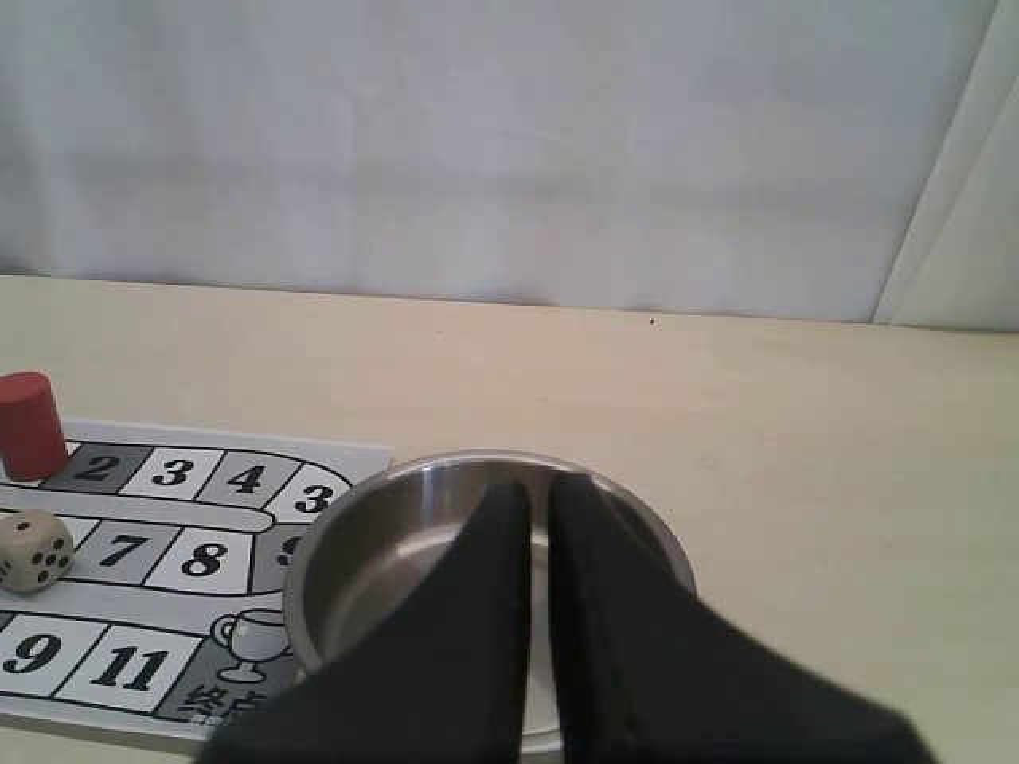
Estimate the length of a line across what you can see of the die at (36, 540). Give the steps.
True size ≈ 3.8 cm
Edge pixels: (36, 510), (36, 589)
Size in pixels = 589 - 510 = 79 px
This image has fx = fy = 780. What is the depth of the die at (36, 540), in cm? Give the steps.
Distance = focal length · true size / size in pixels = 780 · 3.8 / 79 = 37.5 cm
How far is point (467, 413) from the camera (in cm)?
54.3
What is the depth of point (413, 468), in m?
0.414
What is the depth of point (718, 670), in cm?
6.4
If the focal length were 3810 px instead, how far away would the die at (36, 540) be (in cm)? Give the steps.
Distance = focal length · true size / size in pixels = 3810 · 3.8 / 79 = 183.3 cm
